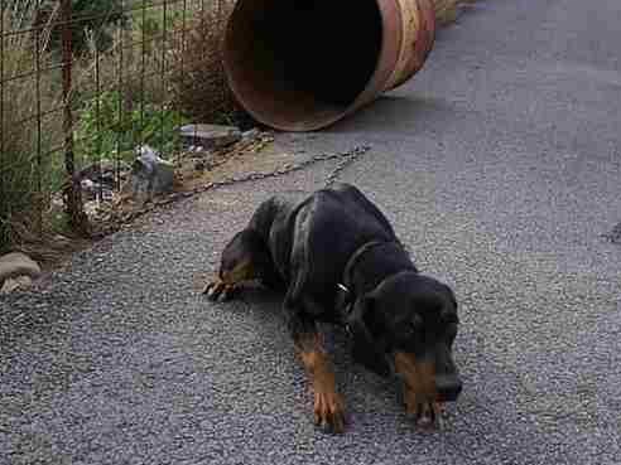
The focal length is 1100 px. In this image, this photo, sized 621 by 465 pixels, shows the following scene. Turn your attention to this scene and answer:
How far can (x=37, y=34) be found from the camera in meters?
5.54

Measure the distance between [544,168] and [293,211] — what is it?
3.42 meters

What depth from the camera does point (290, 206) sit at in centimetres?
441

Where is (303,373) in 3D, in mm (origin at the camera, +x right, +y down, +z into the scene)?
(-26, 524, 4071)

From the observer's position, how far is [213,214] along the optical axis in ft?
19.1

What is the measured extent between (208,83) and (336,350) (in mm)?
4331

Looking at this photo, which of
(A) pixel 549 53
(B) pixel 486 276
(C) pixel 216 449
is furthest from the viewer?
(A) pixel 549 53

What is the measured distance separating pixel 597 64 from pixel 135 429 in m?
9.56

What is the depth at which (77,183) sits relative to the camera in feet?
17.4

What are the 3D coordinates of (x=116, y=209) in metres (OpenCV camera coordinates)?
(-1.04, -0.12, 5.89)

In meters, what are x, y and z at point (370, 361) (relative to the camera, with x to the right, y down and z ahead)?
(0.21, 0.44, 3.77)

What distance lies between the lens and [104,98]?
7.68 m

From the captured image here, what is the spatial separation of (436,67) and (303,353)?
767 centimetres

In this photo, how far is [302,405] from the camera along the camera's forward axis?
12.6 ft

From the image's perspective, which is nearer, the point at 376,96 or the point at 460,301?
the point at 460,301

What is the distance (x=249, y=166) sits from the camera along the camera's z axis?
691 centimetres

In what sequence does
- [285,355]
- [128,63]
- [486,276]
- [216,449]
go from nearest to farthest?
1. [216,449]
2. [285,355]
3. [486,276]
4. [128,63]

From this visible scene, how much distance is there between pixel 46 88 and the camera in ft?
18.7

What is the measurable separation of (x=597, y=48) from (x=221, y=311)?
9.88 meters

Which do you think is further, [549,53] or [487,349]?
[549,53]

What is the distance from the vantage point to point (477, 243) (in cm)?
565

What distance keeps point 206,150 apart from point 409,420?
4015 mm

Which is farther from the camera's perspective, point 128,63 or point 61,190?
point 128,63
